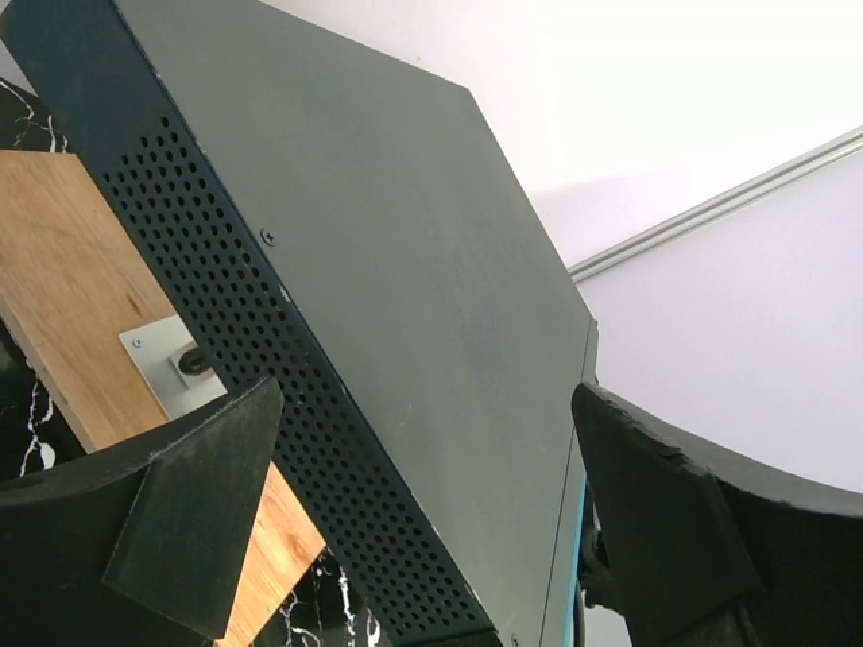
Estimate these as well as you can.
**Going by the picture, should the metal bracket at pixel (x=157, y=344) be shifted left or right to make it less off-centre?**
Right.

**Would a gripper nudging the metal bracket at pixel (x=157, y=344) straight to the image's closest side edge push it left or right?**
Left.

